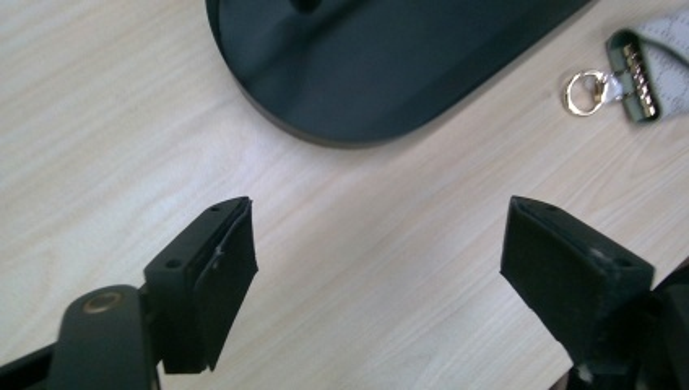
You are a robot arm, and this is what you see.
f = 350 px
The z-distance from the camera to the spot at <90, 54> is 19.3 cm.
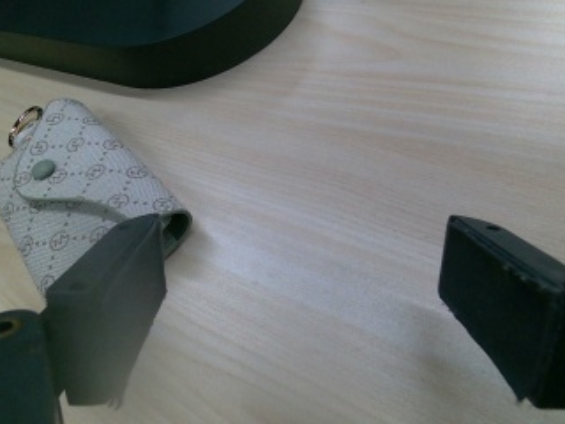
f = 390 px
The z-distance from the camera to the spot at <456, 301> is 9.3 cm.
